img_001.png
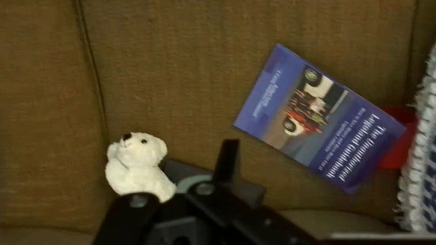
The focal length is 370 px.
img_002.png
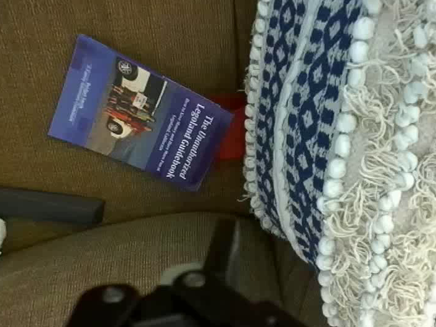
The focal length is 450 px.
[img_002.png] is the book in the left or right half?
left

